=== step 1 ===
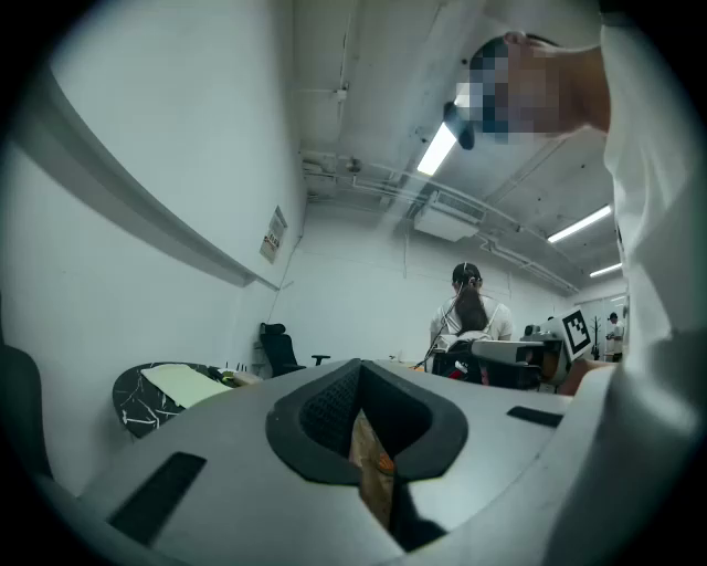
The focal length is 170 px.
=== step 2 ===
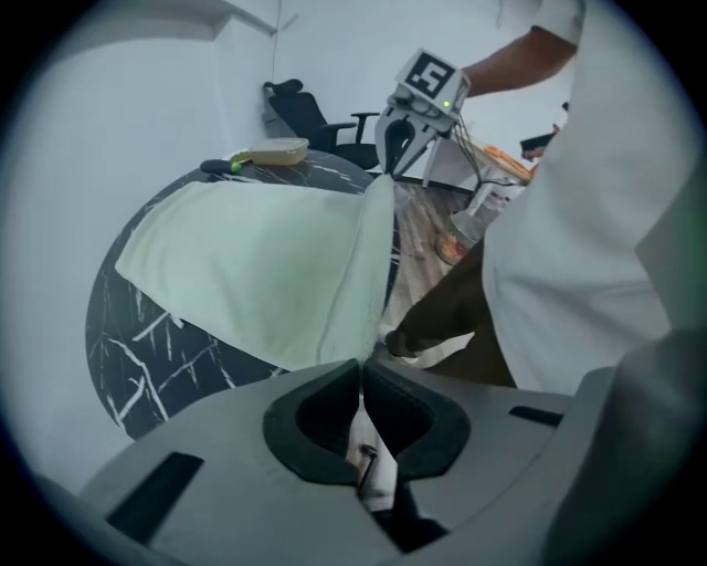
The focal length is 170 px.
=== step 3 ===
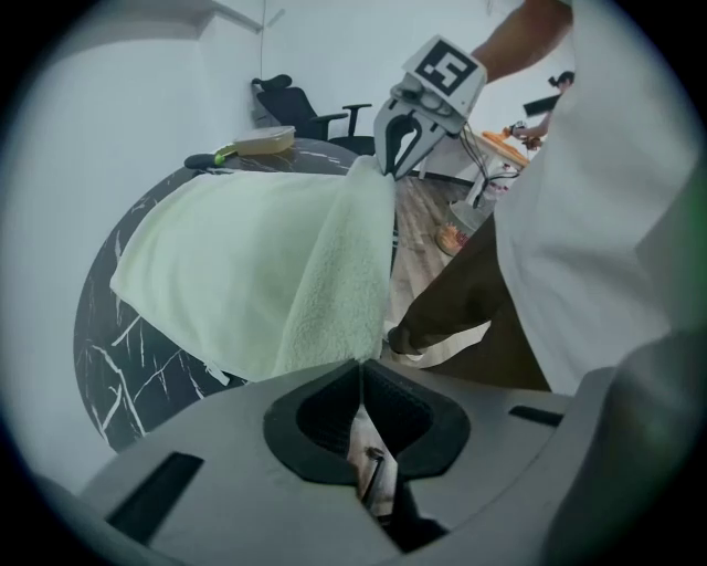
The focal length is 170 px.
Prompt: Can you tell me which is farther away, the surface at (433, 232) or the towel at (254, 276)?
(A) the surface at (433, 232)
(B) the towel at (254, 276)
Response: A

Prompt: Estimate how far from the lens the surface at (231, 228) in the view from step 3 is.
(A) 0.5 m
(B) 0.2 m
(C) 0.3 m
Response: B

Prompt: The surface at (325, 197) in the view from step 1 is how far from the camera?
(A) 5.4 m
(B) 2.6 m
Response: B

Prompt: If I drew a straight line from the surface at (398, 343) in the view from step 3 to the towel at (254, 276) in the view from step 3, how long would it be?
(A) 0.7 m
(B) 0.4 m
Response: A

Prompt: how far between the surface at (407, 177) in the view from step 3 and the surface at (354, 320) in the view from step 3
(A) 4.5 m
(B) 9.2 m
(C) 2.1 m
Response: C

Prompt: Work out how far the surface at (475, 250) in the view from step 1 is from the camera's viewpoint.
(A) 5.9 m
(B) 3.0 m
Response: B

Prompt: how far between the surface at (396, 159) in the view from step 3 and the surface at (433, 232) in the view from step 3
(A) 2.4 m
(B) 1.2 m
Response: B

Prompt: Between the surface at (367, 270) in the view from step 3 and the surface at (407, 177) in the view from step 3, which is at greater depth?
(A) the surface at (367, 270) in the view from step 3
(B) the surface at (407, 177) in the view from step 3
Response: B

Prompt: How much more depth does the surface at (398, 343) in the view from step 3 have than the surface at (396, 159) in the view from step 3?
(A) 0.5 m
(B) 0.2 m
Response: A

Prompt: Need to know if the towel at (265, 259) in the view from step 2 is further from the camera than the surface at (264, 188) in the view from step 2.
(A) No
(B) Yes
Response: A

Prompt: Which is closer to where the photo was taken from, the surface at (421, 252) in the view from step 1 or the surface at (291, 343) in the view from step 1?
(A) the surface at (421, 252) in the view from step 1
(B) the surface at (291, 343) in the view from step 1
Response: B

